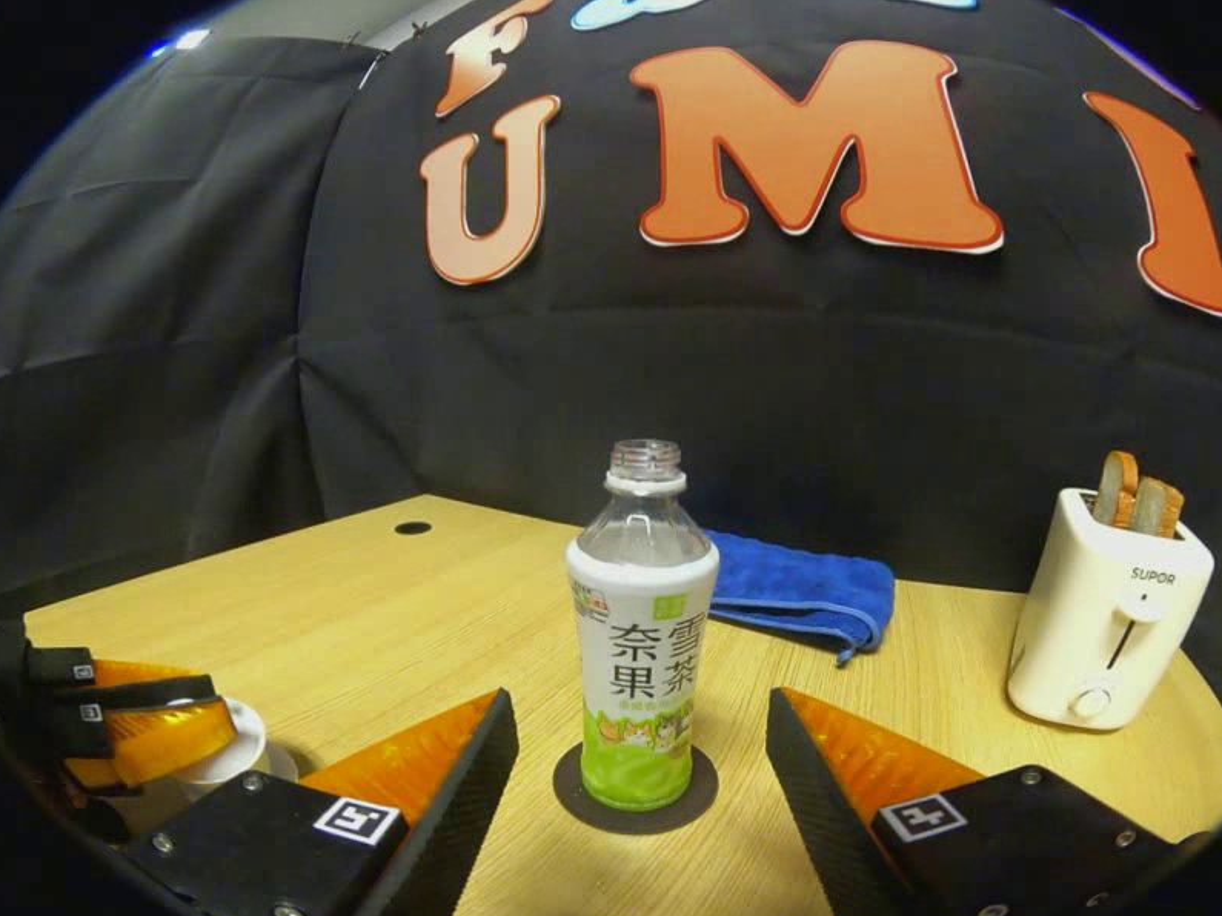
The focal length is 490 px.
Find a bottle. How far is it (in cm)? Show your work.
Pixel: (641, 558)
Opposite edges: (578, 625), (704, 625)
Span in pixels = 704 − 578 = 126 px
Physical span ≈ 4.3 cm
Depth = focal length × physical span / span in pixels = 490 × 4.3 / 126 = 16.7 cm
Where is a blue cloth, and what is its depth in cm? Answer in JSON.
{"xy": [786, 589], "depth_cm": 39.0}
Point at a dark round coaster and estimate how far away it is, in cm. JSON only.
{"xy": [601, 816], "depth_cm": 20.0}
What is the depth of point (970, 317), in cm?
32.0
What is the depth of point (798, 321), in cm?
40.3
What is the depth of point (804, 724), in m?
0.114
